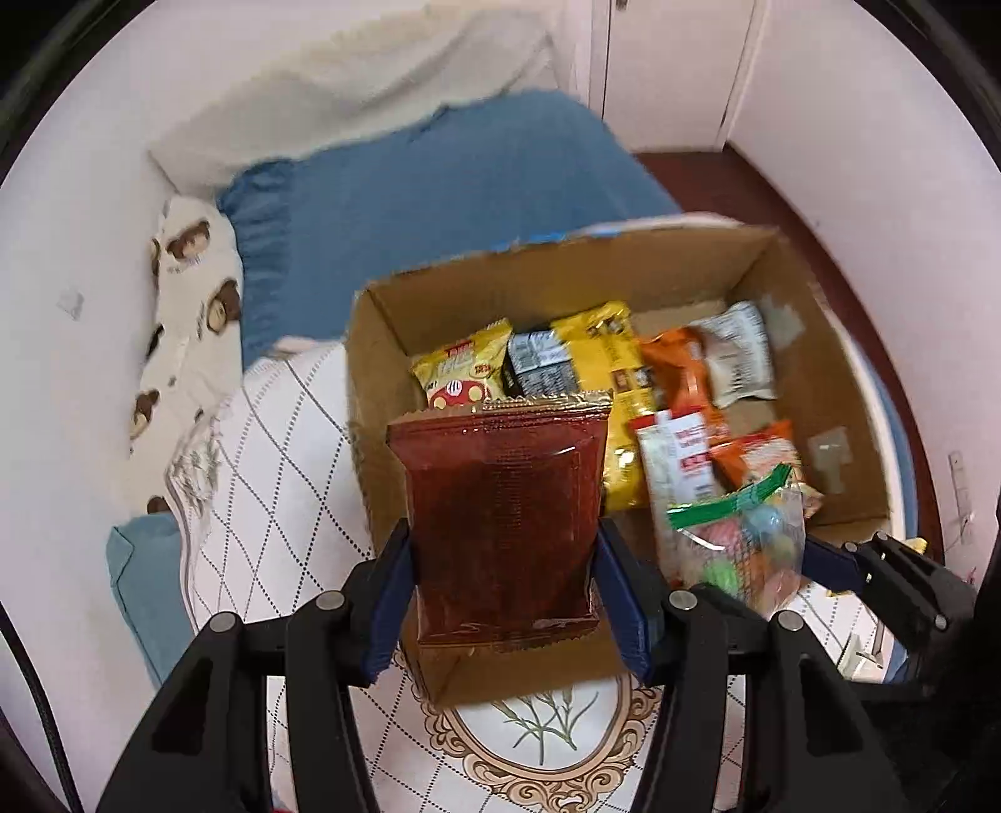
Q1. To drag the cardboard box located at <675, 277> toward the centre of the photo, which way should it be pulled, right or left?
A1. Left

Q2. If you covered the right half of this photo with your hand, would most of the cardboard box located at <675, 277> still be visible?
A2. No

